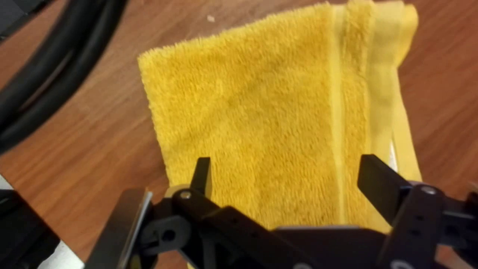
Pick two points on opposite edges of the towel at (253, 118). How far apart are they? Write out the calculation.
Physical size ≈ 17.1 cm
Opposite edges: (153, 120), (406, 115)
Size in pixels = √((406 - 153)² + (120 - 115)²) = 253 px
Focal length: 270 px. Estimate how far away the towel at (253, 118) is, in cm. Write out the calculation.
Distance = focal length · physical size / size in pixels = 270 · 17.1 / 253 = 18.2 cm
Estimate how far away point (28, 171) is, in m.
0.189
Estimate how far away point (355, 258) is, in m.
0.082
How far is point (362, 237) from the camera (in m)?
0.091
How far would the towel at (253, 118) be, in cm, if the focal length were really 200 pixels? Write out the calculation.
Distance = focal length · physical size / size in pixels = 200 · 17.1 / 253 = 13.5 cm
